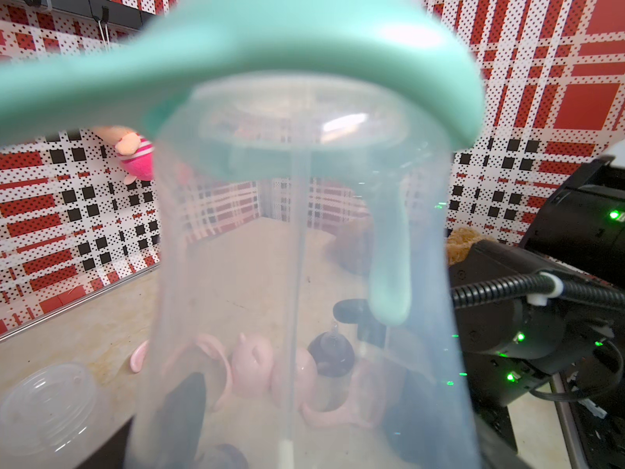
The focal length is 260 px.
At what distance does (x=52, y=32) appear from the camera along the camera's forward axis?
1.294ft

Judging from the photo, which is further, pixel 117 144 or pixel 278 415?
pixel 117 144

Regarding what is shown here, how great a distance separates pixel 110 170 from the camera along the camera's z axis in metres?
0.517

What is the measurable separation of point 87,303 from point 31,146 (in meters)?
0.264

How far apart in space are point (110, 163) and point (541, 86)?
0.848 m

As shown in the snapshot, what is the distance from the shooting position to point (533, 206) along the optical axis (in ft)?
1.875

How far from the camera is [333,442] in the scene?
62 millimetres

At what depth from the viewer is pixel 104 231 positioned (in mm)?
537

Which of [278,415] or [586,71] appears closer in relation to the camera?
[278,415]

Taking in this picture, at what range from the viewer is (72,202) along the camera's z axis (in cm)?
47.6

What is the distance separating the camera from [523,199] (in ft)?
1.890

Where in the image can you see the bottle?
[290,264]

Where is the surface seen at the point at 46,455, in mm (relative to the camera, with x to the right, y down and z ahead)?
(-170, 132, 163)

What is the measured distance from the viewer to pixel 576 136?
50.6 centimetres

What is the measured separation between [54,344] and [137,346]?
0.126m

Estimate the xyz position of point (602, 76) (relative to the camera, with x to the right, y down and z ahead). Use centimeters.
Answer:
(49.7, -25.4, 46.8)

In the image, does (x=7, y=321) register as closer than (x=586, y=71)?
Yes

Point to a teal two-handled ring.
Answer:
[290, 44]
